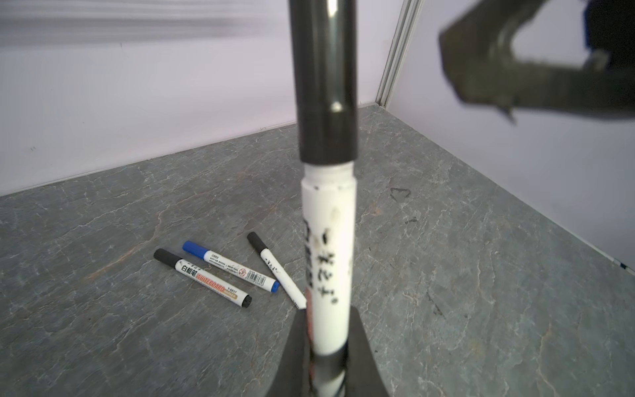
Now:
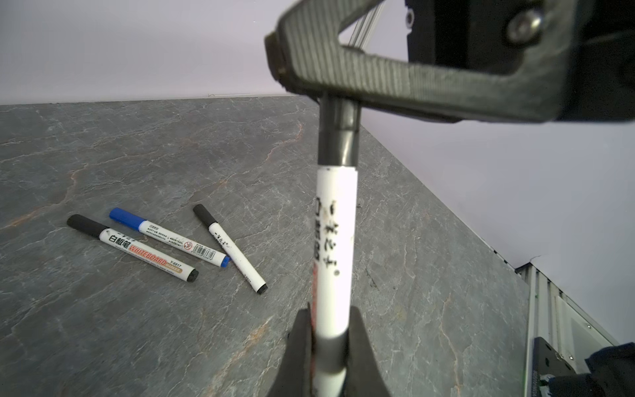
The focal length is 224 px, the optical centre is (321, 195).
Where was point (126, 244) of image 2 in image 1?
[193, 273]
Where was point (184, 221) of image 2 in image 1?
[240, 248]
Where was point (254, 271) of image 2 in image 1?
[301, 296]
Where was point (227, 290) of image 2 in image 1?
[278, 315]
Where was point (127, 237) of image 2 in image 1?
[195, 266]
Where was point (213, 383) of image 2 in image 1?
out of view
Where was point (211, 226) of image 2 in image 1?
[262, 252]
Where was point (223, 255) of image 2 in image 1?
[273, 280]
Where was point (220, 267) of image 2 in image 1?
[271, 293]
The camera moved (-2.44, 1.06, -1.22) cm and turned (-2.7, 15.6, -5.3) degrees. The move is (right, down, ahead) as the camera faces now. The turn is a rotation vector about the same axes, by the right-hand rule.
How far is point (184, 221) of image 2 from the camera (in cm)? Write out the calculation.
In image 1: (240, 248)
Lens distortion: small
With the camera's turn undone = (240, 248) rotated by (2.7, -15.6, 5.3) degrees = (158, 232)
Shift in x = 158 - 184 = -26 px
Pixels from centre = 158 - 321 = -163 px
Depth = (focal length · move right - pixels from centre · move ahead) / shift = (224 · (-2.44) - (-163) · (-1.22)) / (-26) = (-546.56 - 198.86) / (-26) = -745.42 / (-26) = 28.7 cm
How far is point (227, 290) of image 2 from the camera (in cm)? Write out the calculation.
In image 1: (278, 315)
Lens distortion: small, but non-square pixels can throw off triangulation
Depth by eye ≈ 25.7 cm
